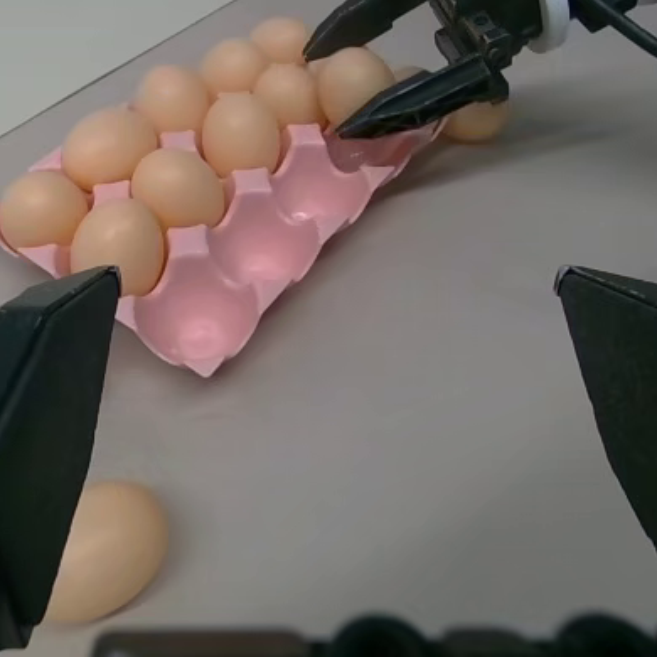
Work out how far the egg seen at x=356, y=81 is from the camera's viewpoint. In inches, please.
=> About 12.8in
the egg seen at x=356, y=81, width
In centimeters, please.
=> About 3.7cm
